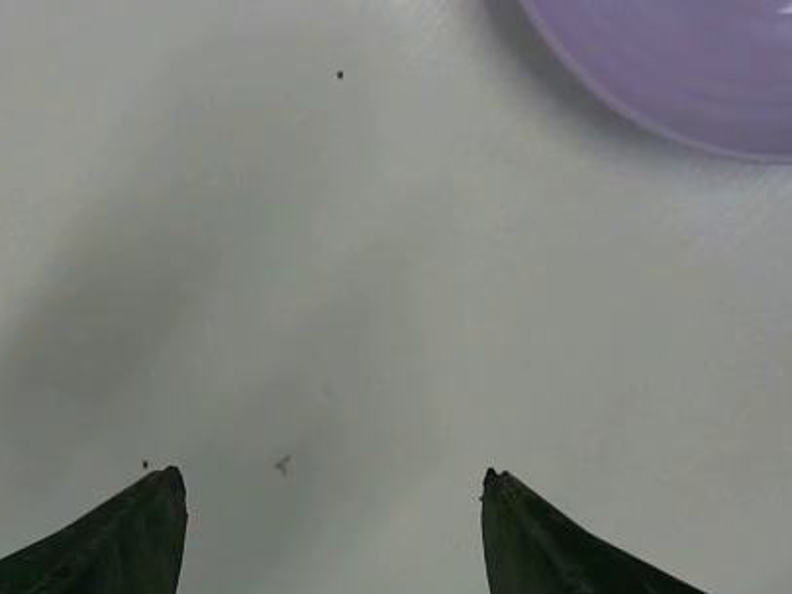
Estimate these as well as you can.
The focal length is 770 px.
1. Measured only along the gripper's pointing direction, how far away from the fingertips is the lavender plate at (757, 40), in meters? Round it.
Estimated 0.14m.
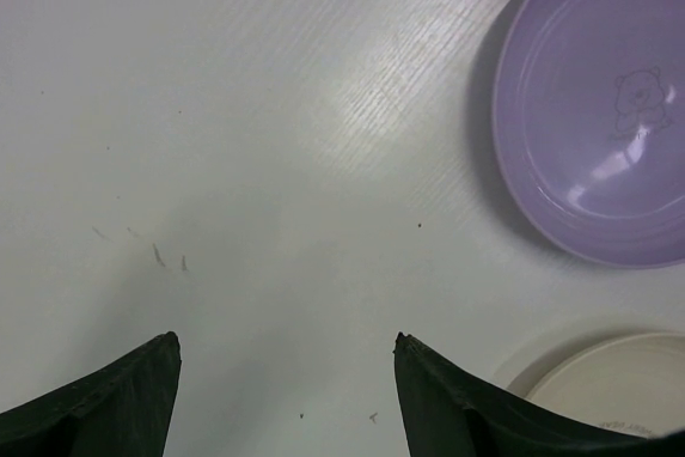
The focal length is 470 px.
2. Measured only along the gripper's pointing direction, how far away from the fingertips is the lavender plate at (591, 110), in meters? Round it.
Estimated 0.18m.
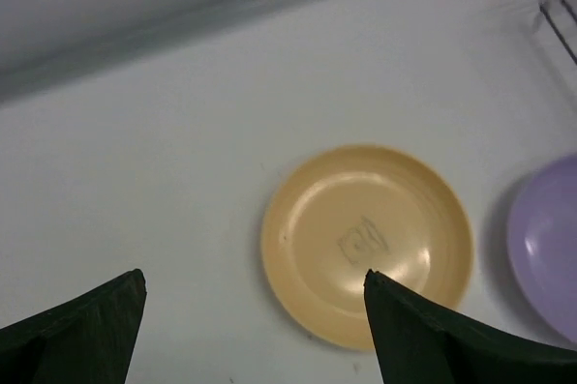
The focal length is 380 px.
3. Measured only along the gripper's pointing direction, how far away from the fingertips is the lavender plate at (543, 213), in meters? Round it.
Estimated 0.17m.
